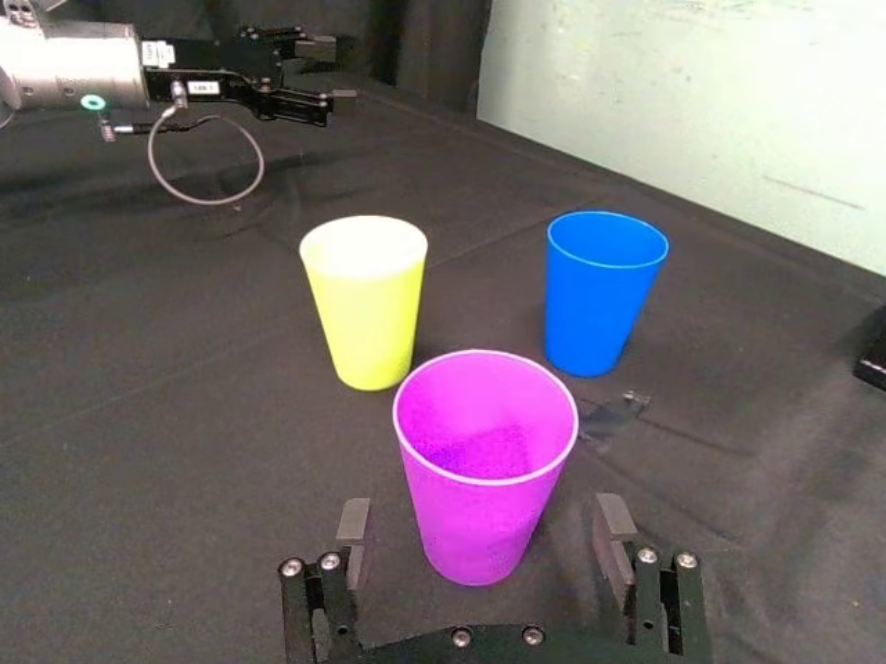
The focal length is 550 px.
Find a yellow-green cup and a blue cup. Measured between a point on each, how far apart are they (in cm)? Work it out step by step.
Yellow-green cup: pixel (364, 262), depth ≈ 30.9 cm
Blue cup: pixel (583, 324), depth ≈ 29.7 cm
Gap in the image plane ≈ 12.6 cm
Depth gap = 30.9 - 29.7 = 1.2 cm
Total distance = √(gap in the image plane² + depth gap²) = √(12.6² + 1.2²) = 12.7 cm
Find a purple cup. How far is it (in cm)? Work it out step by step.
Pixel: (485, 418)
Edge pixels: (425, 549), (514, 356)
Apparent size = √((514 - 425)² + (549 - 356)²) = 213 px
Physical size ≈ 8.6 cm
Distance = focal length × physical size / apparent size = 550 × 8.6 / 213 = 22.2 cm
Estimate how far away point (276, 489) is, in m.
0.257
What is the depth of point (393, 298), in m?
0.266
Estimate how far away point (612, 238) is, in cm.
32.2
